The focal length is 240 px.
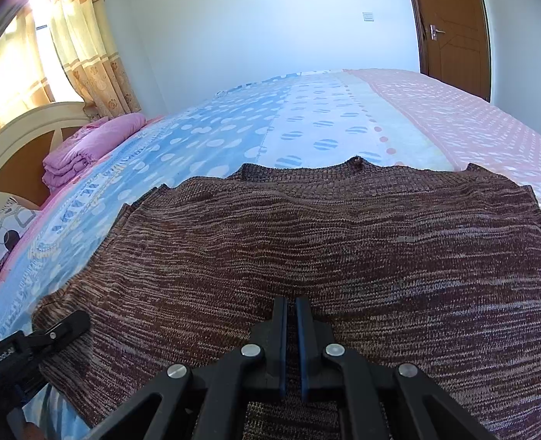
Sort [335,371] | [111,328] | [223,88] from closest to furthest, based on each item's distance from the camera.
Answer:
1. [335,371]
2. [111,328]
3. [223,88]

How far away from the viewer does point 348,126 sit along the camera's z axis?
30.5cm

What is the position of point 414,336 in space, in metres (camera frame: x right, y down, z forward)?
(0.062, 0.049, 0.079)

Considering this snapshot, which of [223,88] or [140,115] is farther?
[223,88]

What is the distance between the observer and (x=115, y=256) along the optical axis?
0.19 metres

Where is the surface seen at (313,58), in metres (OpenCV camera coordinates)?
(0.333, -1.402, 1.676)

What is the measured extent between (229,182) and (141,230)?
0.326 ft

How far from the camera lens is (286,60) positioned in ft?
5.66

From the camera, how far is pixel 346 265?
114mm

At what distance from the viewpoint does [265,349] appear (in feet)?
0.24

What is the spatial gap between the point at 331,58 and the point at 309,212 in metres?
2.10

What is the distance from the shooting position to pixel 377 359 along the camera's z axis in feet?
0.26

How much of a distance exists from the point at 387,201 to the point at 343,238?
4.5cm

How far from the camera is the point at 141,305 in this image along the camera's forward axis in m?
0.14

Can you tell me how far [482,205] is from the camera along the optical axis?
0.347 feet

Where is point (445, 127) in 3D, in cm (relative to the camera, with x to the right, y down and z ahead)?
(25.5, -14.7, 26.3)

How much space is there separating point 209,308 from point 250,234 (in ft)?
0.18

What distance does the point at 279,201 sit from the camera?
0.17 meters

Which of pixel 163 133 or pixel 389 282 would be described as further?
pixel 163 133

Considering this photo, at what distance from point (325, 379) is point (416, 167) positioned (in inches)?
8.37

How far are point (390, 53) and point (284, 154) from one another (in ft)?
6.90

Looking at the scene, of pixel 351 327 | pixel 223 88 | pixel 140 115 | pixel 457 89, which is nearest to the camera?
pixel 351 327

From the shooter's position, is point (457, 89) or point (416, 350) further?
point (457, 89)
